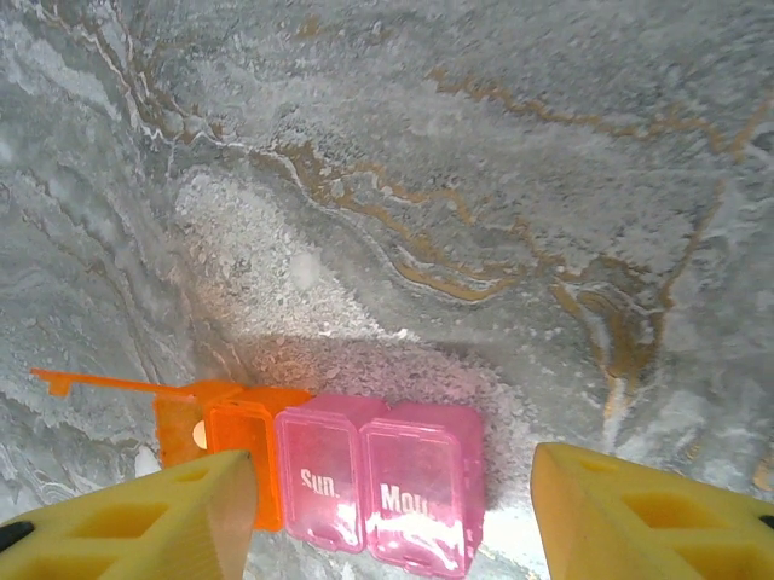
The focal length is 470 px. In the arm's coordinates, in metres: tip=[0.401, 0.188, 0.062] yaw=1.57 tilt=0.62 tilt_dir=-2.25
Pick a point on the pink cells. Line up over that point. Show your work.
Pink cells: pixel (417, 496)
Spot straight below the gripper: (444, 427)
Offset right in the picture: about -0.006 m
Offset up in the picture: about -0.017 m
Picture right, in the arm's axes = (cos(yaw), sin(yaw)) = (cos(1.57), sin(1.57)) = (0.001, 1.000)
Picture up, in the arm's axes = (-sin(yaw), cos(yaw)) = (-1.000, 0.001)
Move = offset right * picture right + offset up * picture up = -0.006 * (0.001, 1.000) + (-0.017) * (-1.000, 0.001) = (0.017, -0.006) m
Target = tip + move = (0.401, 0.188) + (0.017, -0.006) = (0.418, 0.182) m
Length of the move = sqrt(0.017^2 + (-0.006)^2) = 0.018 m
Already lined up (within 0.02 m)? 0.018 < 0.02, so yes
